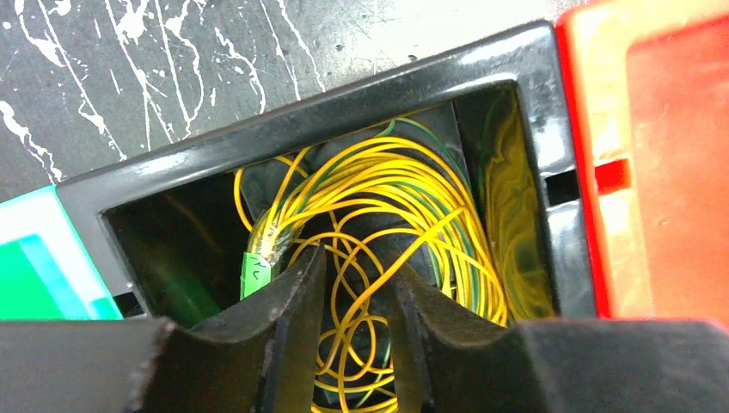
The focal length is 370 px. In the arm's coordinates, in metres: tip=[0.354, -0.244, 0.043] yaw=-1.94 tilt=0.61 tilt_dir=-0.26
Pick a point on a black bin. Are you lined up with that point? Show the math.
Black bin: pixel (301, 120)
Spot straight below the gripper: (354, 243)
Error right in the picture ~ -0.006 m
Error up in the picture ~ 0.054 m
Picture right, in the arm's axes = (cos(yaw), sin(yaw)) = (cos(-1.94), sin(-1.94)) = (-0.361, -0.933)
Picture up, in the arm's axes = (-sin(yaw), cos(yaw)) = (0.933, -0.361)
Move = error right * picture right + error up * picture up = -0.006 * (-0.361, -0.933) + 0.054 * (0.933, -0.361) = (0.053, -0.014) m
New position = tip + move = (0.354, -0.244) + (0.053, -0.014) = (0.407, -0.258) m
Distance to move = sqrt(0.053**2 + (-0.014)**2) = 0.055 m
Lined up (within 0.02 m)? 0.055 >= 0.02, so no
